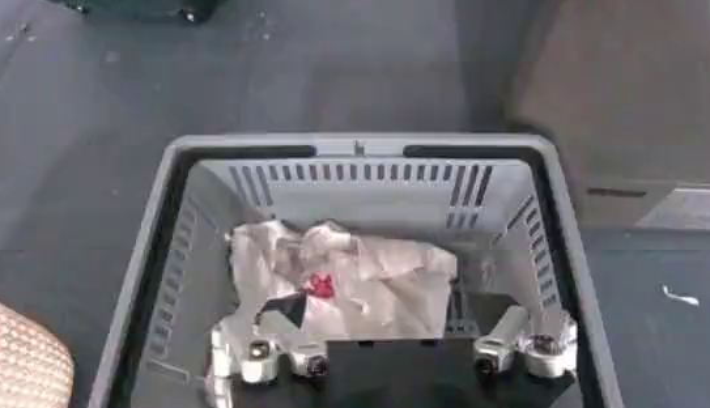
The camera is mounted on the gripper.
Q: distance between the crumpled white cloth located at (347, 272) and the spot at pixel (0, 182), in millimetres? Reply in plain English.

The spot at pixel (0, 182) lies at a distance from the crumpled white cloth located at (347, 272) of about 583 mm.

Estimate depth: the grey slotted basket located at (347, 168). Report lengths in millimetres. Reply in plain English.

The grey slotted basket located at (347, 168) has a depth from the camera of 490 mm.

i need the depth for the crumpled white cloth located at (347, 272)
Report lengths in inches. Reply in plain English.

The crumpled white cloth located at (347, 272) has a depth from the camera of 21.5 in.

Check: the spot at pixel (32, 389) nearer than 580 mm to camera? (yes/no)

yes

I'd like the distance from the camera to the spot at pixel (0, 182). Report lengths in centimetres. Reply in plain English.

From the lens, the spot at pixel (0, 182) is about 69.9 cm away.

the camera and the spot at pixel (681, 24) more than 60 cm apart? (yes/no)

no

